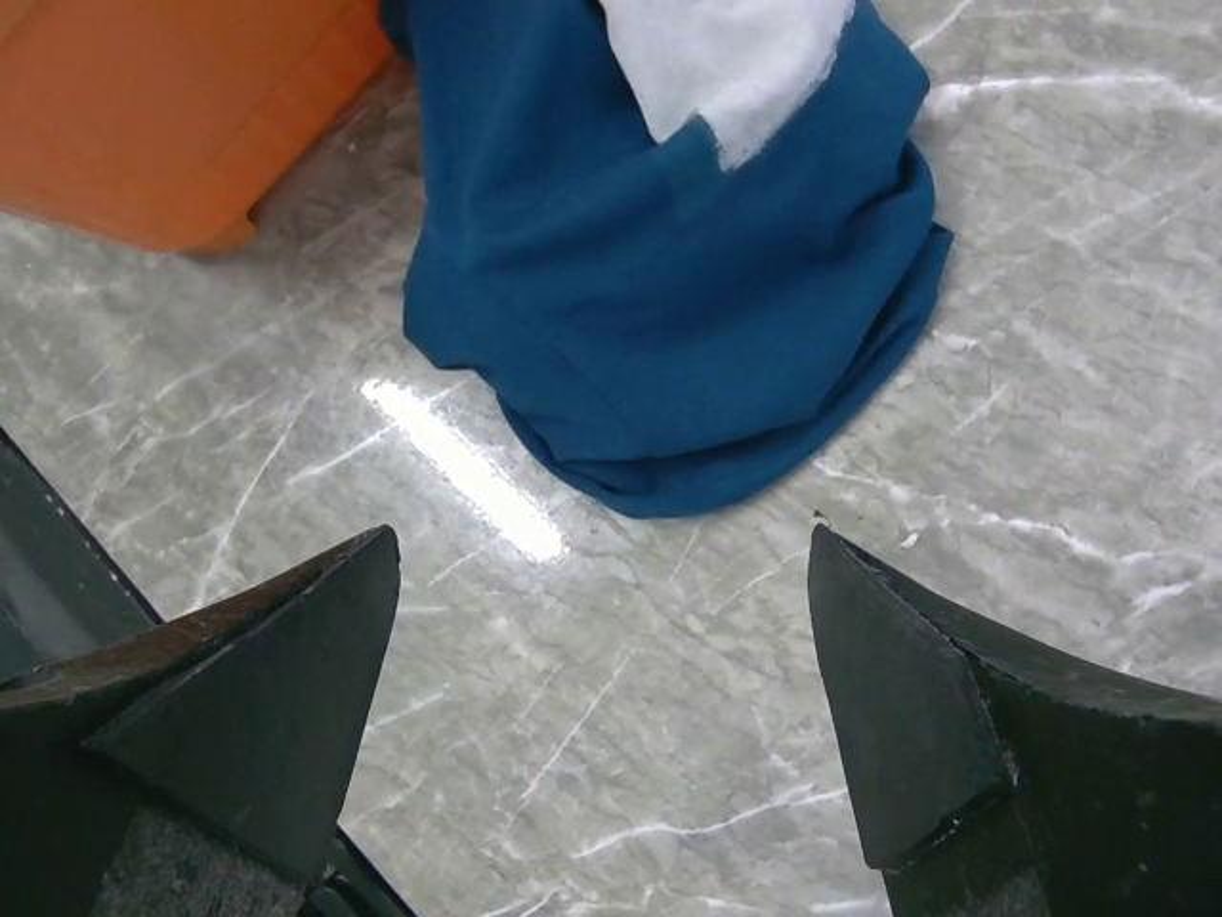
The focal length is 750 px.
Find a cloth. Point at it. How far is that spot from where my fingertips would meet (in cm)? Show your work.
Where the fingertips would meet: pixel (598, 548), depth ≈ 14.9 cm
Cloth: pixel (684, 268), depth ≈ 27.3 cm
Ahead = object depth - fingertip depth = 27.3 - 14.9 = 12.4 cm
Right of the fingertips ≈ 2.7 cm
Down from the fingertips ≈ -8.6 cm
Straight-line distance = √(ahead² + right² + down²) = √(12.4² + 2.7² + (-8.6)²) = 15.3 cm
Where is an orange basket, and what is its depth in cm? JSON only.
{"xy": [155, 115], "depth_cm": 29.2}
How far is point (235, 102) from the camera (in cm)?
31.3
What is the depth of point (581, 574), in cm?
33.9
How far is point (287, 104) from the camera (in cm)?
33.4
